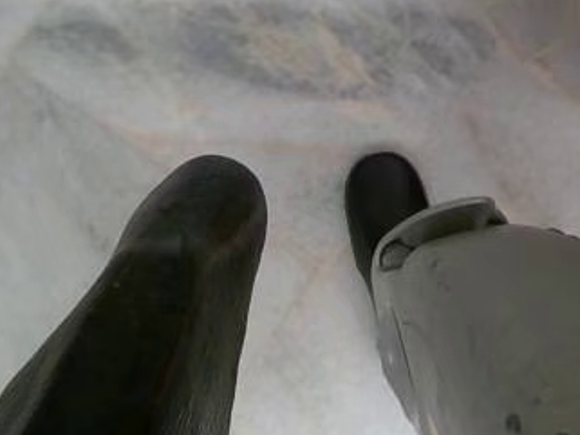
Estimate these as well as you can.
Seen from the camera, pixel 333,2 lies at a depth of sixty-one centimetres.
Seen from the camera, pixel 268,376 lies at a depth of sixty-six centimetres.
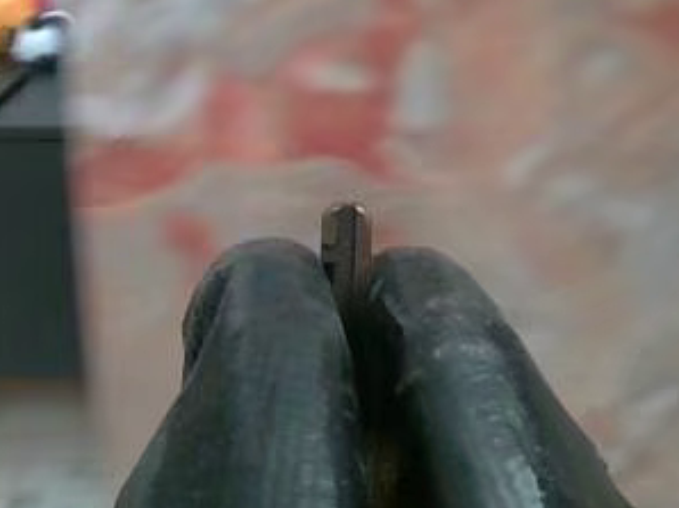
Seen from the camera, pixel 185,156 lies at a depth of thirty-four centimetres.
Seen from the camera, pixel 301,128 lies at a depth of thirty-four centimetres.
